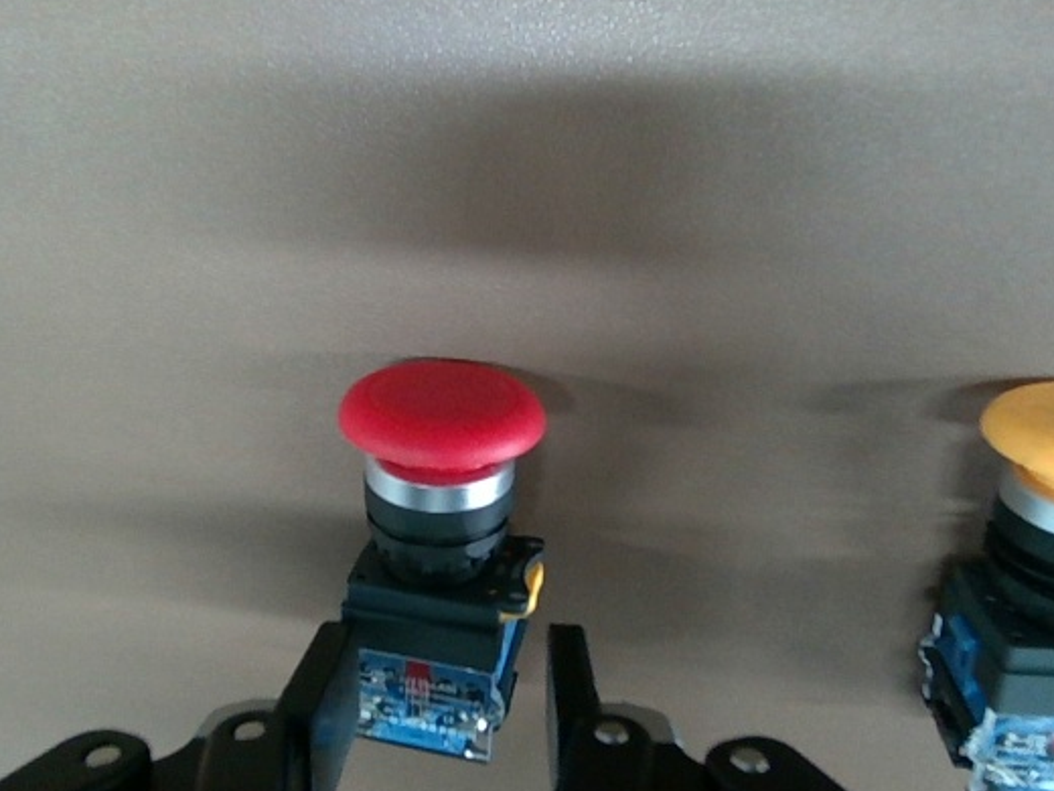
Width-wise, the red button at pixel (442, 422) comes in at 3.8 cm.
